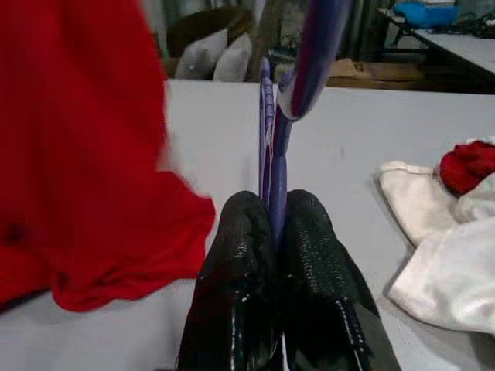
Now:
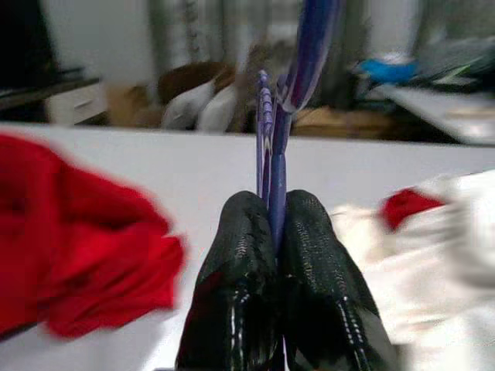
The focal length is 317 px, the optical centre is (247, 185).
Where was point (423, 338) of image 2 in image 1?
out of view
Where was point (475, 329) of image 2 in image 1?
out of view
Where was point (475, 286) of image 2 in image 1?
out of view
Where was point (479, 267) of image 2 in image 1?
out of view
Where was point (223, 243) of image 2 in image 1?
on the gripper
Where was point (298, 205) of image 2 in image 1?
on the gripper
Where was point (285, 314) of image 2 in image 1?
on the gripper
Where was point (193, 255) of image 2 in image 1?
hidden
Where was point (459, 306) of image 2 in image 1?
out of view
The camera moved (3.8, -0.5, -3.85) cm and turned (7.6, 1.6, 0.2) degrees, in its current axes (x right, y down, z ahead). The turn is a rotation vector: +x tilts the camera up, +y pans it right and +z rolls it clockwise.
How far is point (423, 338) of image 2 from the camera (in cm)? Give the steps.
In image 1: out of view, so can't triangulate
Estimated depth: about 21.7 cm
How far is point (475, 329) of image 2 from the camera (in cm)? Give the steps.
In image 1: out of view, so can't triangulate
Estimated depth: about 21.0 cm
